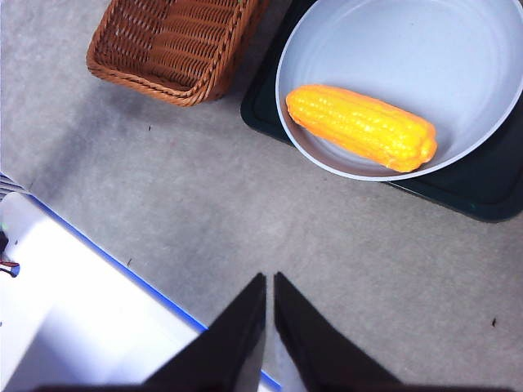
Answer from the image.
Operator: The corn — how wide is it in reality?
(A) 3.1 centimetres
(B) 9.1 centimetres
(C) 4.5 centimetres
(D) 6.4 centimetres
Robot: C
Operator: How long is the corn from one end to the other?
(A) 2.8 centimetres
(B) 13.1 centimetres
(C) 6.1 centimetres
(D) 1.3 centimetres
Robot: B
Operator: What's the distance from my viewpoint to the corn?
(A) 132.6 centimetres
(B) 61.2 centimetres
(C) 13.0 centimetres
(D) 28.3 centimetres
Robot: D
